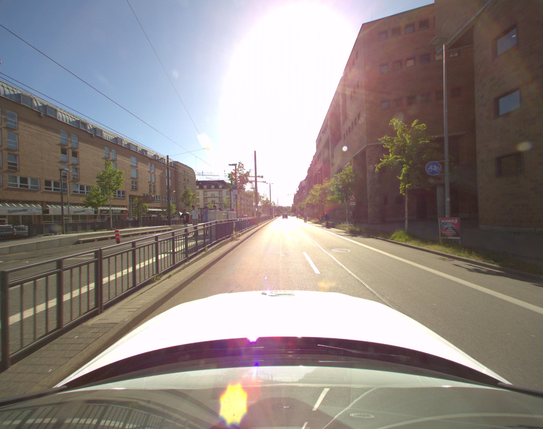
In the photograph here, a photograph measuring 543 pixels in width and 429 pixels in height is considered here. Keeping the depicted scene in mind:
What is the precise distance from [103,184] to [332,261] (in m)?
48.9

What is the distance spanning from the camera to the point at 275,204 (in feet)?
240

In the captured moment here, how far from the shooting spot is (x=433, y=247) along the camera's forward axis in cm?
830

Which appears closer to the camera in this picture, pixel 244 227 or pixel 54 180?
pixel 244 227

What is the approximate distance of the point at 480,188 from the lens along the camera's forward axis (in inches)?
506

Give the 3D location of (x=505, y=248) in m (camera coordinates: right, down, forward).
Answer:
(8.68, 1.30, 7.65)

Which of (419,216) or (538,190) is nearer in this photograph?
(538,190)

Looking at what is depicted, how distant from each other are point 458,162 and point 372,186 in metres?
8.26

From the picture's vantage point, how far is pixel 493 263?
19.2 ft

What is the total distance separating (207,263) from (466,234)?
13.8m

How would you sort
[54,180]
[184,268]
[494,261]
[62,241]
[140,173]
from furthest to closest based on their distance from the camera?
1. [140,173]
2. [54,180]
3. [62,241]
4. [494,261]
5. [184,268]

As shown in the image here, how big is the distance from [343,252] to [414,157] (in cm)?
623

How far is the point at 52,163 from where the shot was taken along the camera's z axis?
102ft

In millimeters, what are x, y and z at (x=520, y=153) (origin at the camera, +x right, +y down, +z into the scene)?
(12661, -3038, 10492)

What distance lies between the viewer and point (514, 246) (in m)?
7.94

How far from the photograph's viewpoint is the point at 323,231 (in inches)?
701

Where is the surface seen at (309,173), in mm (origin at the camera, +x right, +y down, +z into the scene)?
(11830, -13240, 69214)

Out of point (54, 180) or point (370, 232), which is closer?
point (370, 232)

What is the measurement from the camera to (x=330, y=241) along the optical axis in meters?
11.4

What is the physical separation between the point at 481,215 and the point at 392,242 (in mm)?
7376

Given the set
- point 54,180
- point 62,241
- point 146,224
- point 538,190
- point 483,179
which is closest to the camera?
point 538,190

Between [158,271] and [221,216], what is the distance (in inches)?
211

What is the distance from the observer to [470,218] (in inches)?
738
